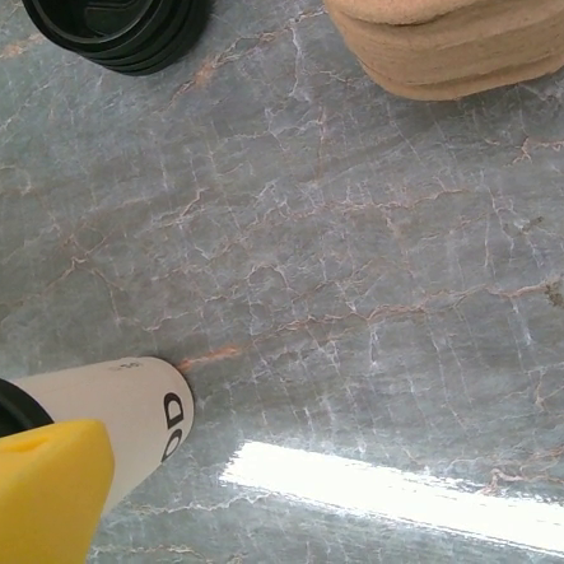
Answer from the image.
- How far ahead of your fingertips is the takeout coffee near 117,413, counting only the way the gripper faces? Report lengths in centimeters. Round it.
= 11
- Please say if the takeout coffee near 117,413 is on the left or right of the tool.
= left
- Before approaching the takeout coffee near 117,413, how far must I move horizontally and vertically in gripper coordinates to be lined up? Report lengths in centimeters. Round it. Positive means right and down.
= (-11, 10)
